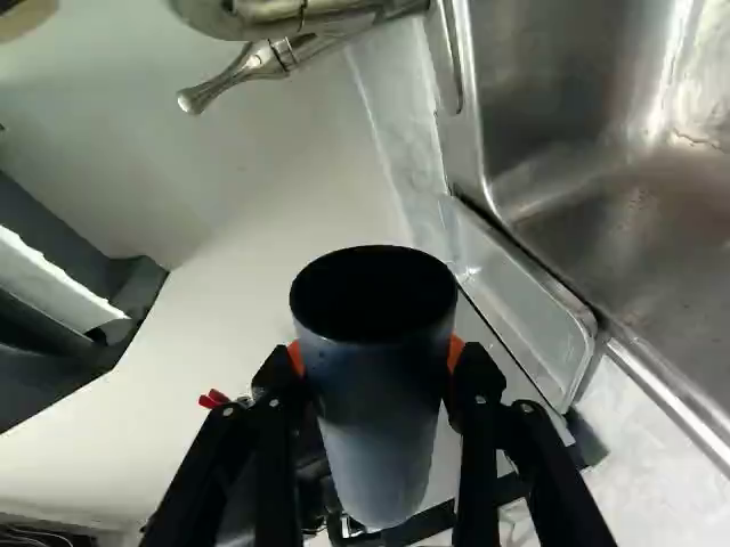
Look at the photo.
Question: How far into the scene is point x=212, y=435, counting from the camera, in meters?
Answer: About 0.108 meters.

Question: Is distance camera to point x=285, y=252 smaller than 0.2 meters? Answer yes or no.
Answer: No.

